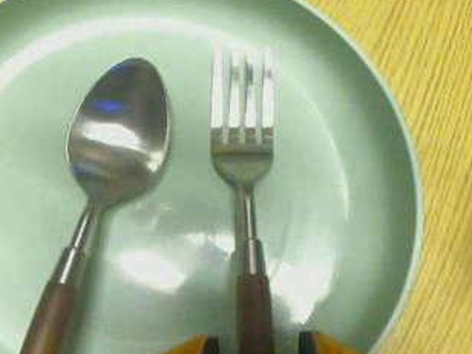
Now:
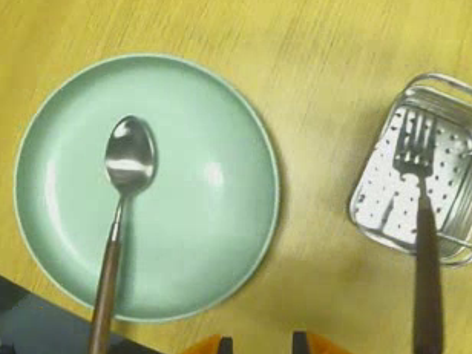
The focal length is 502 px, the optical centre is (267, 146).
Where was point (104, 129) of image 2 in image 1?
[83, 77]
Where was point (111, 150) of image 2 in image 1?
[87, 115]
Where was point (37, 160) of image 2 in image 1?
out of view
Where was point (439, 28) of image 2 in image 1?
out of view
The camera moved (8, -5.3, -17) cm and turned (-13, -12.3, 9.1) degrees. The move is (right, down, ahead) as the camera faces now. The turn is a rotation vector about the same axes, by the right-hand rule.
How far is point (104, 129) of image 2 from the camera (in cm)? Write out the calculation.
Match in image 1: (83, 77)
Lens distortion: too large to triangulate
Depth by eye ≈ 36.7 cm
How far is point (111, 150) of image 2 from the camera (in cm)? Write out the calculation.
Match in image 1: (87, 115)
Lens distortion: too large to triangulate
Depth by eye ≈ 35.7 cm
